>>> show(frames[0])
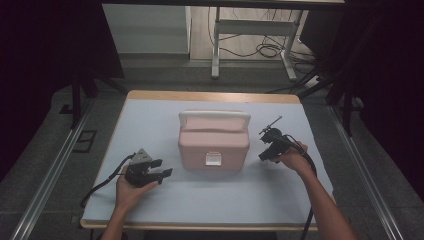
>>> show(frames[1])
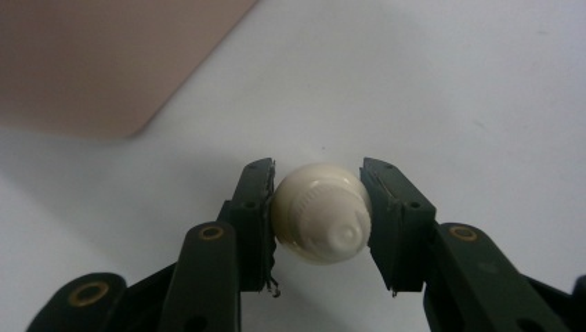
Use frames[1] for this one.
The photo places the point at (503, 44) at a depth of six inches.
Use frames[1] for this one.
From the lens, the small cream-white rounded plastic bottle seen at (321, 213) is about three inches away.
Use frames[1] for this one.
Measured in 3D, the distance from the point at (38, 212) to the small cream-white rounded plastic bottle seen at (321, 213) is five inches.
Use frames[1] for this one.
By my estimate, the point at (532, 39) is six inches from the camera.
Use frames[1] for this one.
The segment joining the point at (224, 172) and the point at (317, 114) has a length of two inches.
